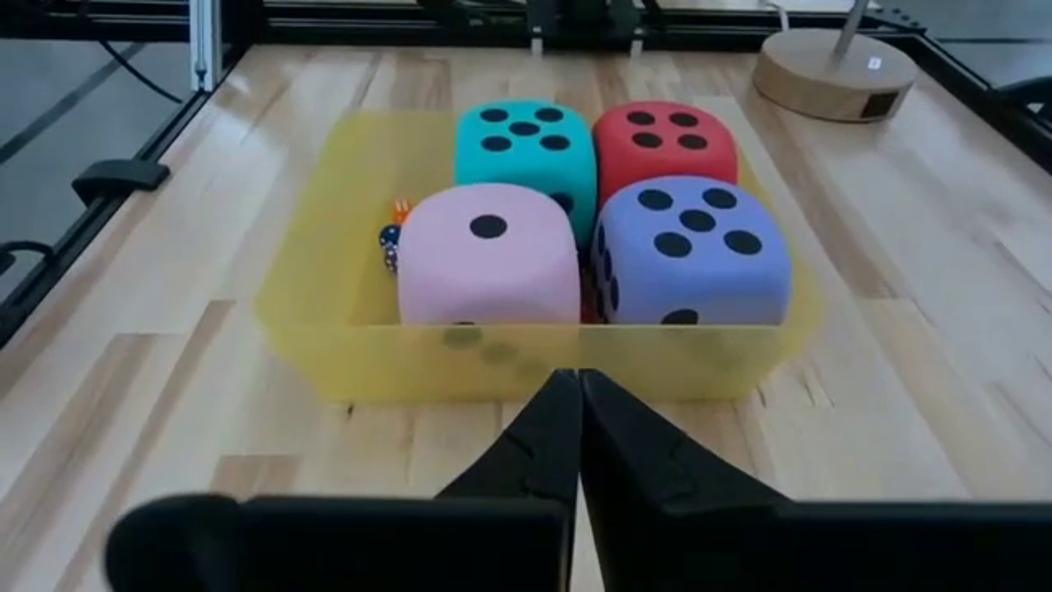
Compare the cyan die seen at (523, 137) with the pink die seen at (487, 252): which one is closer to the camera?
the pink die
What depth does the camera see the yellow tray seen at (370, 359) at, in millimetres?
242 millimetres
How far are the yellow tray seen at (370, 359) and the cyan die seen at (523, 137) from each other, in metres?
0.148 metres
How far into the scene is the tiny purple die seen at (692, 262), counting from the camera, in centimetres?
23.2 centimetres
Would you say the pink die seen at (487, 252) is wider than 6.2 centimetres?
yep
